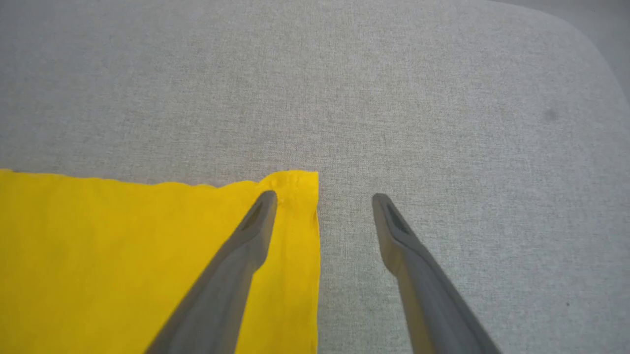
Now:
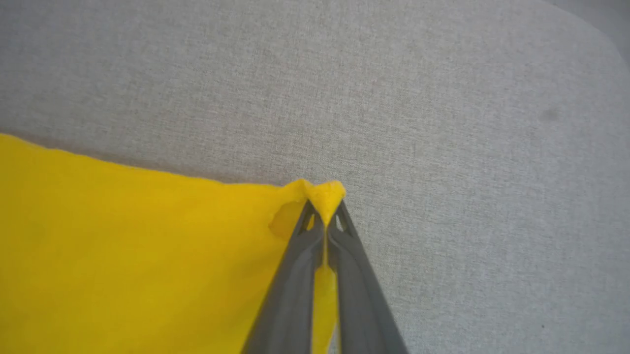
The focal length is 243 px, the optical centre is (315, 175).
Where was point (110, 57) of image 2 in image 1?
[108, 103]
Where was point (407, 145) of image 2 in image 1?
[377, 137]
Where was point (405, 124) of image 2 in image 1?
[372, 119]
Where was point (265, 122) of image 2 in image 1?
[241, 135]
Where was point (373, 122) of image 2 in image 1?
[341, 121]
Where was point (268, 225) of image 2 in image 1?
hidden
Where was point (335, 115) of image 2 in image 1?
[305, 120]
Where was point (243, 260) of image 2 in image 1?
hidden
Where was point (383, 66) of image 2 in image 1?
[344, 74]
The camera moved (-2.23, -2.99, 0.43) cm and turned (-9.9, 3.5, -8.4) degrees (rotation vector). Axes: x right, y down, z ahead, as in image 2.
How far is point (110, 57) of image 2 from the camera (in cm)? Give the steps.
In image 1: (108, 103)
Lens distortion: too large to triangulate
Depth by eye ≈ 14.6 cm
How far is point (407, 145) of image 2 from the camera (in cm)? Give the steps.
In image 1: (377, 137)
Lens distortion: small
With the camera's turn undone = (377, 137) rotated by (9.9, -3.5, 8.4) degrees = (372, 102)
Disparity in y = 102 - 145 = -43 px
Pixels from centre = 102 - 175 = -73 px
Depth = (focal length · move down - pixels from centre · move ahead) / disparity = (243 · (-2.99) - (-73) · 0.43) / (-43) = (-726.57 - (-31.39)) / (-43) = -695.18 / (-43) = 16.2 cm
